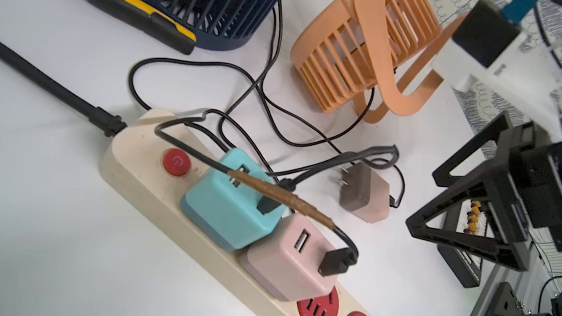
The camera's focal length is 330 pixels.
To widen the gap between the plug at pixel (282, 260) and the orange desk fan at pixel (379, 23), which way in the picture should the plug at pixel (282, 260) be slid, left or right? Answer in JSON.
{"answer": "left"}

Which direction should the adapter at pixel (366, 189) be pushed, away from the camera or toward the camera, so it ends up the same distance from the lens as the plug at pixel (282, 260)? Answer in JSON.
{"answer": "toward the camera"}

Imagine arms parked at each side of the frame. Which arm, left or right, would need to stretch more to reach the orange desk fan at pixel (379, 23)? Answer in JSON.
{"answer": "left"}

